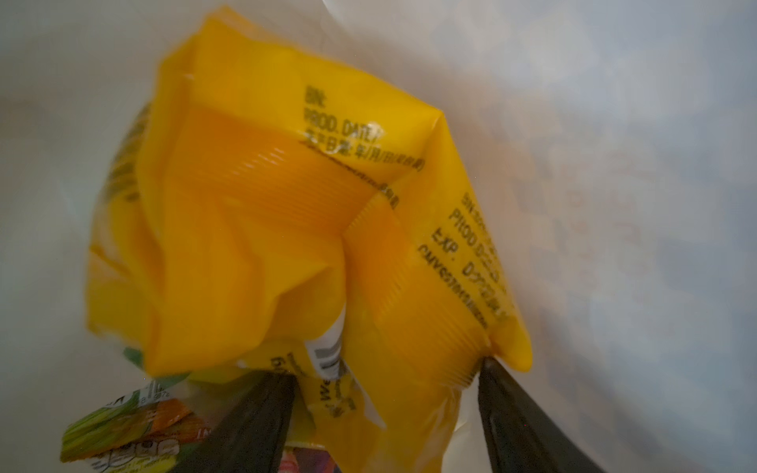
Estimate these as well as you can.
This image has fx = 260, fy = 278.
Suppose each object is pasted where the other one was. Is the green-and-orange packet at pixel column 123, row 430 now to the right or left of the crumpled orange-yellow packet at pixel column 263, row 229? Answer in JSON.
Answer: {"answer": "right"}
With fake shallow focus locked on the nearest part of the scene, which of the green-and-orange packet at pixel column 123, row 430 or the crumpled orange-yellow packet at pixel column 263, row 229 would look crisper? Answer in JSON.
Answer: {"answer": "the crumpled orange-yellow packet"}
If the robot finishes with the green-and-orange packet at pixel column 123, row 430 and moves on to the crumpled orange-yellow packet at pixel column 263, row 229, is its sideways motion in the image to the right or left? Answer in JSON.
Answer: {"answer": "right"}
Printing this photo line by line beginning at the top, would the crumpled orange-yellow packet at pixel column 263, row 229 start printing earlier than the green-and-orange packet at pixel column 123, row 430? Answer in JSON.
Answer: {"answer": "yes"}
